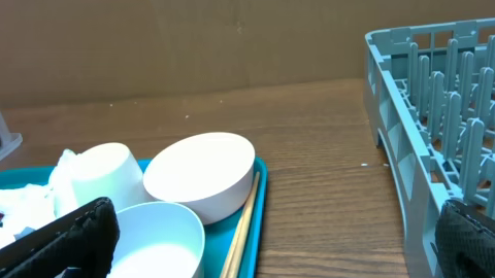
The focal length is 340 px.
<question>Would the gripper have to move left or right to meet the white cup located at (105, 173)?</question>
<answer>Left</answer>
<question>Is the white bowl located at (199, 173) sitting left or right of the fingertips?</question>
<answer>Left</answer>
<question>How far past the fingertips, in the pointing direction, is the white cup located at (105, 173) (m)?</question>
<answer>0.177 m</answer>
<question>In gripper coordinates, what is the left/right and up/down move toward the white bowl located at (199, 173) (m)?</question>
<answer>0.081 m to the left / 0.149 m down</answer>
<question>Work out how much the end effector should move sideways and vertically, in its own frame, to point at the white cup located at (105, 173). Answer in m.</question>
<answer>0.159 m to the left / 0.124 m down</answer>
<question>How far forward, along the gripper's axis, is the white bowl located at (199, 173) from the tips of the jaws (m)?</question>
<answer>0.212 m</answer>
